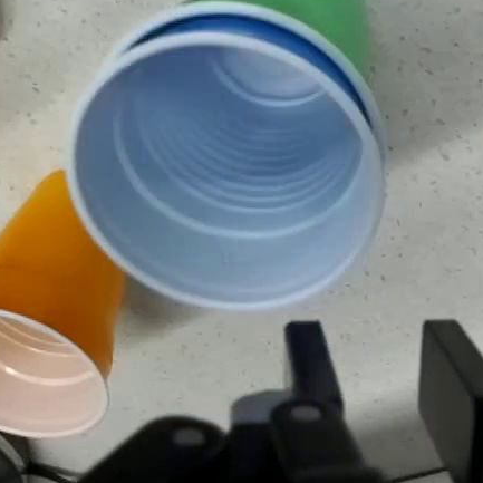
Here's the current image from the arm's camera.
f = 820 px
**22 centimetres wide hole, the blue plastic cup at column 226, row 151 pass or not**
Yes

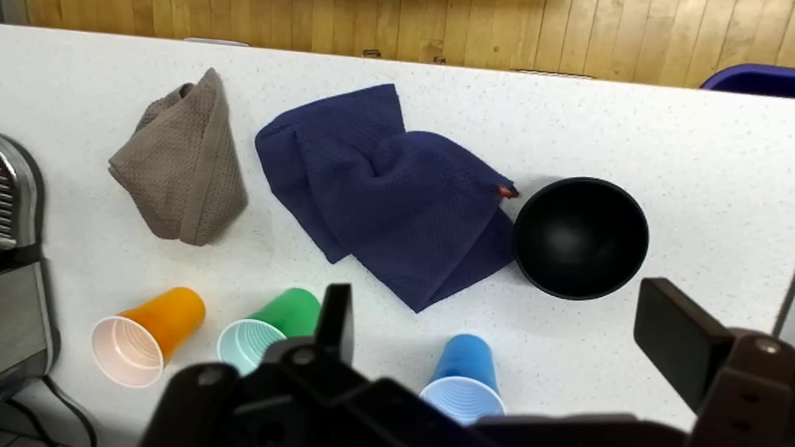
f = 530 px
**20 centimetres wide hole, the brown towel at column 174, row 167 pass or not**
Yes

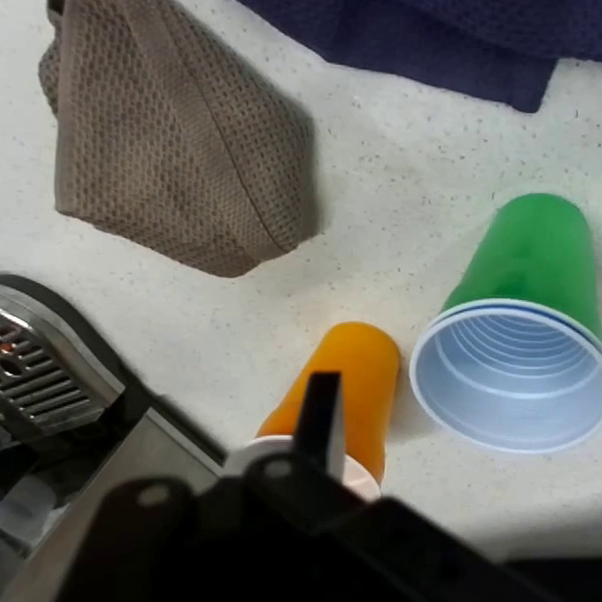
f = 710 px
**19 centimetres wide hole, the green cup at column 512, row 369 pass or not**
Yes

